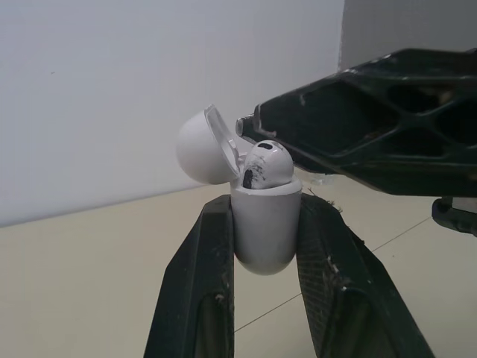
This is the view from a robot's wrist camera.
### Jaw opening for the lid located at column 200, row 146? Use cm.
about 1.6 centimetres

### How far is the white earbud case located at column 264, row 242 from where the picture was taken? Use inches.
about 3.1 inches

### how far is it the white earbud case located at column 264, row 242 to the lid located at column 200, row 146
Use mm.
about 31 millimetres

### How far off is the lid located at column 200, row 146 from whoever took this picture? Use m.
about 0.073 metres

